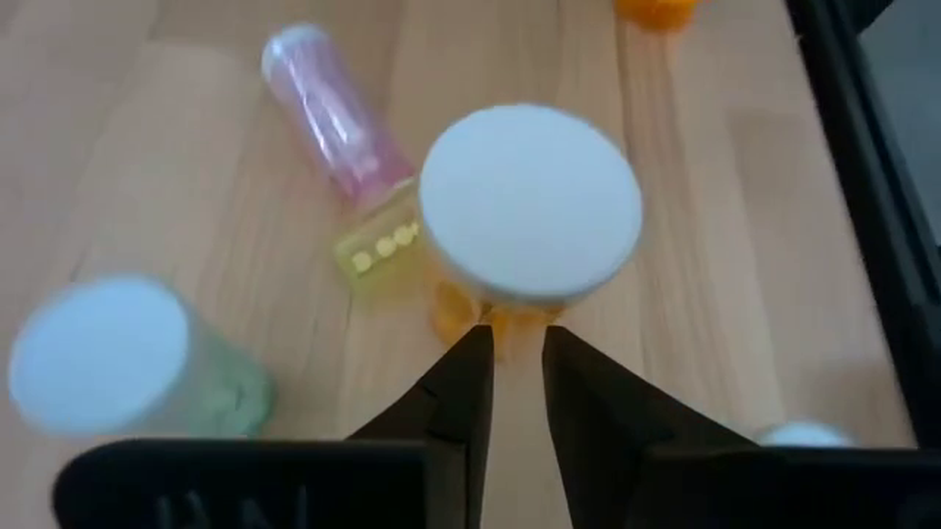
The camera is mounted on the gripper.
1. Suppose someone exchanges the positions of the white cap at pixel (527, 184) and the pink bottle at pixel (347, 140); where would the pink bottle at pixel (347, 140) sit relative to the white cap at pixel (527, 184) in the photo, right or left?
right
2. Suppose both were swapped for identical balls at the same spots. Which ball would appear larger, the white cap at pixel (527, 184) or the pink bottle at pixel (347, 140)?
the white cap
3. Working right-to-left across the frame, which of the pink bottle at pixel (347, 140) and the white cap at pixel (527, 184) gets handled last, the pink bottle at pixel (347, 140) or the white cap at pixel (527, 184)?
the pink bottle
